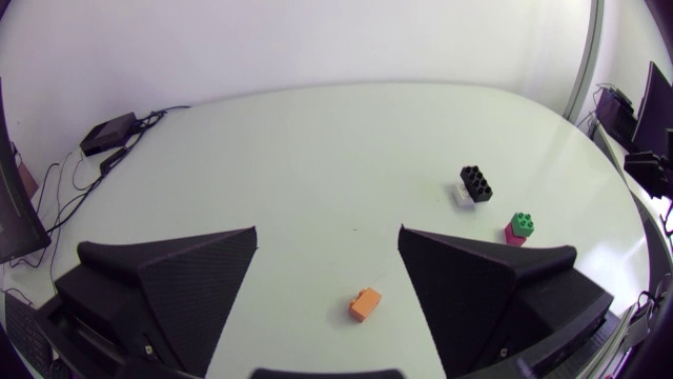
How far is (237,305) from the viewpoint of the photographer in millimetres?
249

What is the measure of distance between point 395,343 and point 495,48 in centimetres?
92.6

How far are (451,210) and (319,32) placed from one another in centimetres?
53.8

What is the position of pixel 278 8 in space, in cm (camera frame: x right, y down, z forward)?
(-12.2, -41.8, 50.7)

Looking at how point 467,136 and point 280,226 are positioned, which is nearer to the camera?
point 280,226

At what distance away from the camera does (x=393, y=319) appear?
0.761 ft

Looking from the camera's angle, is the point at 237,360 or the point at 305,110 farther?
the point at 305,110

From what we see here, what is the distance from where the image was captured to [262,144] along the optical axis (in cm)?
48.0

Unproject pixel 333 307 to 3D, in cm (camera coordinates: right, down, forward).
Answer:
(1.0, 16.0, 24.9)

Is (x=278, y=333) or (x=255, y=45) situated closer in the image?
(x=278, y=333)

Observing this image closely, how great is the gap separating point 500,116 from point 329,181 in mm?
562

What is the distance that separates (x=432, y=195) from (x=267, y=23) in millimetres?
564

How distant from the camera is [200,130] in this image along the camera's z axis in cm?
54.5

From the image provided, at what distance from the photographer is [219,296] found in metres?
0.071

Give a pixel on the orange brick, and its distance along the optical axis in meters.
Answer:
[365,304], 0.221 meters

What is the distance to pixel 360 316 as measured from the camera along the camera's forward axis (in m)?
0.220

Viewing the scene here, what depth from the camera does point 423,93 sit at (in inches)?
25.14

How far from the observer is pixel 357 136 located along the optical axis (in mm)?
486
